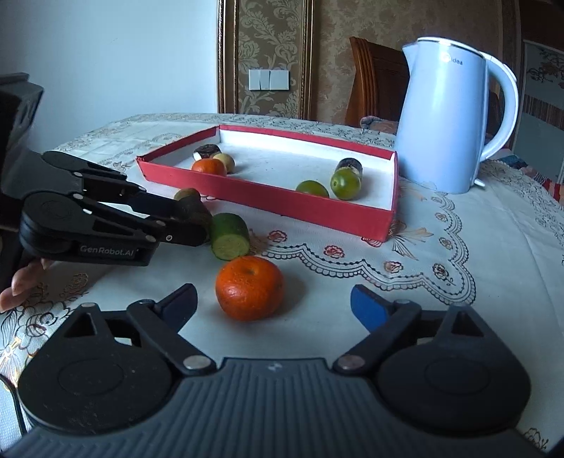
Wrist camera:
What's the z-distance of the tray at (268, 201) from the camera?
Approximately 26.3 centimetres.
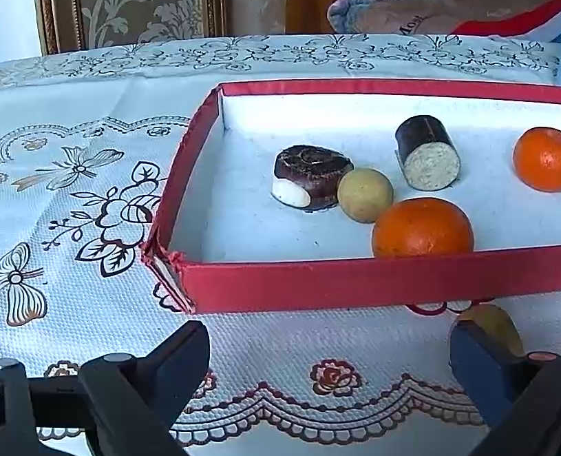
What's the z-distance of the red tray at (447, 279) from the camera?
Approximately 20.0 centimetres.
